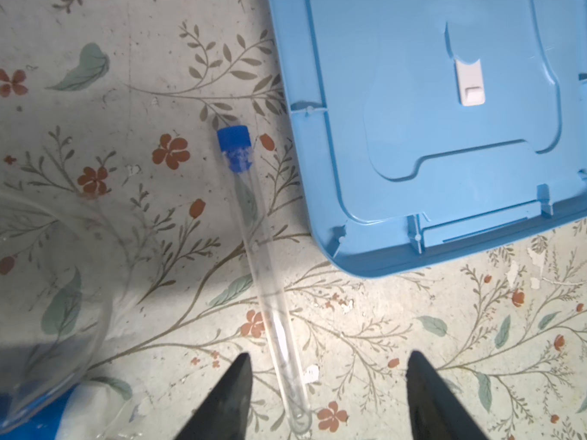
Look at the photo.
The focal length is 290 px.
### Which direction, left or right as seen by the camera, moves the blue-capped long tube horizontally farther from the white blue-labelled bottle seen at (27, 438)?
Right

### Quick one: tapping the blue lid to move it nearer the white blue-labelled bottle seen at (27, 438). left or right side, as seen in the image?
Right

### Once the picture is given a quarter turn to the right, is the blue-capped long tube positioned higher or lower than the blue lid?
Higher

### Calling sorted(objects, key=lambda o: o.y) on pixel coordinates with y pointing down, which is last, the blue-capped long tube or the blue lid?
The blue-capped long tube

